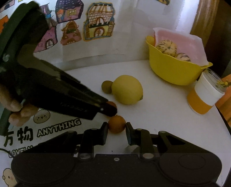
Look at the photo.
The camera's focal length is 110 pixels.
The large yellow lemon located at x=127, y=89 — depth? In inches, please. about 7.4 inches
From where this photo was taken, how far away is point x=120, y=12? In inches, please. about 8.1 inches
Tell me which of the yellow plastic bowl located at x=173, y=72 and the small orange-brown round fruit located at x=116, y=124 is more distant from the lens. the yellow plastic bowl
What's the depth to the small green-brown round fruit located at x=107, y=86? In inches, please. about 8.6 inches
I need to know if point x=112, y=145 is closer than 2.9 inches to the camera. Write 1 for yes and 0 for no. 0
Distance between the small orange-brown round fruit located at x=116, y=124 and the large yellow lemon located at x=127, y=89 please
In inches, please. about 2.8 inches
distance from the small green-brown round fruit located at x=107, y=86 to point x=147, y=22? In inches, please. about 9.6 inches
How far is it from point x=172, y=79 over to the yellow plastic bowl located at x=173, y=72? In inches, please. about 1.1 inches
